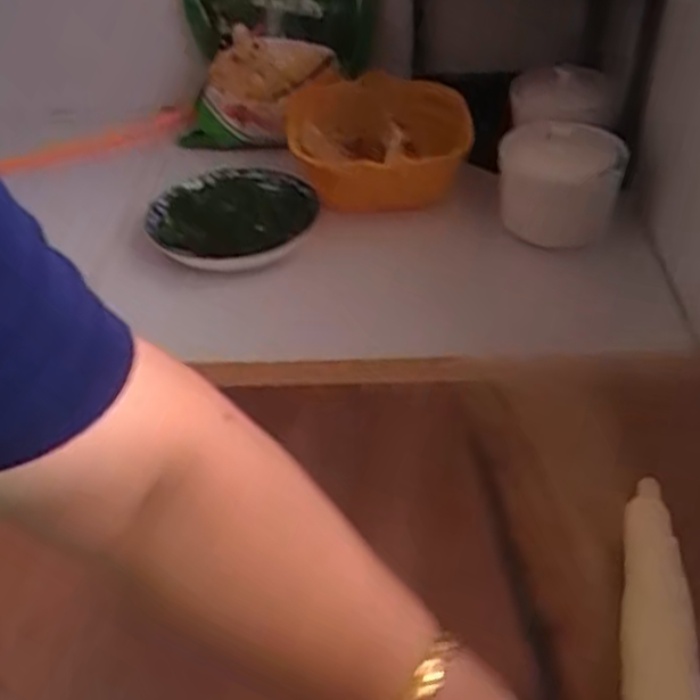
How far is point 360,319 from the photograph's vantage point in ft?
3.90

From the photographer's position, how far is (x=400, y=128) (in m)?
0.91

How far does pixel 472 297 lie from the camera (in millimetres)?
1038

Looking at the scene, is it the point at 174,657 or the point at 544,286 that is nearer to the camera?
the point at 174,657

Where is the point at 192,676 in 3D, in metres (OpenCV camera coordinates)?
(-0.089, 0.186, 0.474)

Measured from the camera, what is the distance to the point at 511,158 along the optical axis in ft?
2.82

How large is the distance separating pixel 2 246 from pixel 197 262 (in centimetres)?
58.7

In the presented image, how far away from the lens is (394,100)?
911mm

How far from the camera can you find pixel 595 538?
51.2 cm

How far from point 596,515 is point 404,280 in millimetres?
612

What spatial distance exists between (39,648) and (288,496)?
10.01 inches

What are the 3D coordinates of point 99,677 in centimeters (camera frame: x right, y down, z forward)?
(-14.6, 19.1, 48.6)

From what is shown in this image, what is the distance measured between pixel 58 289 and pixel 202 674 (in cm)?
28.6

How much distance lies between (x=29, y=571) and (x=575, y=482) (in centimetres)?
35.2

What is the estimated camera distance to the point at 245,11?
1.00 metres

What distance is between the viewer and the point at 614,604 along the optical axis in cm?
49.2

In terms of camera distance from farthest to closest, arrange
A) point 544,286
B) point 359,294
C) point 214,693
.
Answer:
point 359,294
point 544,286
point 214,693

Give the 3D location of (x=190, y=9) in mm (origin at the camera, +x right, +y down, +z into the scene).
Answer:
(-204, -436, 1045)

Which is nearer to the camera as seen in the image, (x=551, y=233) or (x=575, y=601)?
(x=575, y=601)

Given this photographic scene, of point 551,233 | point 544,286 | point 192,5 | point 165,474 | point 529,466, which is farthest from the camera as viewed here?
point 192,5

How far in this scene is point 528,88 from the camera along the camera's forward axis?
1.00 m

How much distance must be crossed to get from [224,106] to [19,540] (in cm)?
67.9

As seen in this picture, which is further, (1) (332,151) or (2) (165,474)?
(1) (332,151)
